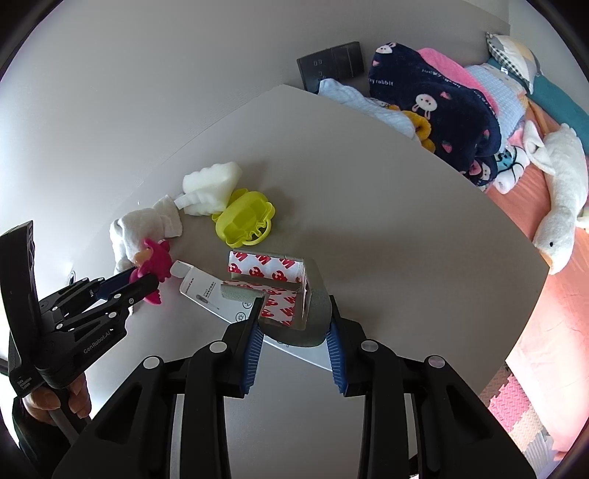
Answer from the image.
<question>Is the plain white wall near (146, 92) at a shallower depth than the dark wall panel near (331, 65)?
A. No
B. Yes</question>
<answer>B.</answer>
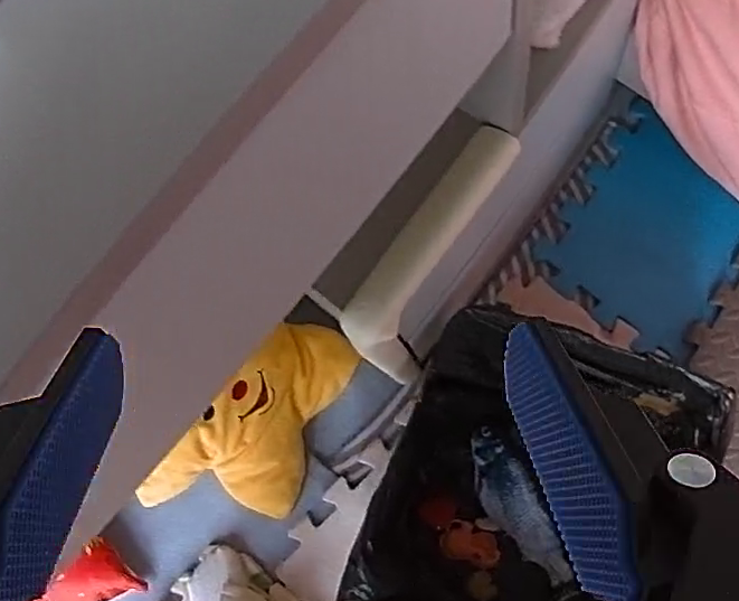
<question>Is the spot at pixel (476, 507) at a shallower depth than the spot at pixel (85, 1)?
A. No
B. Yes</question>
<answer>A.</answer>
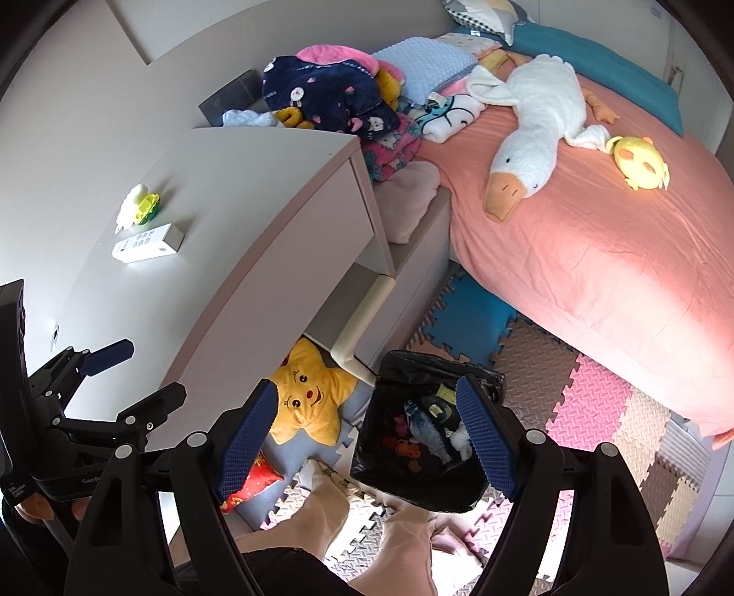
<question>Is the yellow star pillow near (307, 403) at a shallower depth than the desk near (283, 172)?
A. Yes
B. No</question>
<answer>B.</answer>
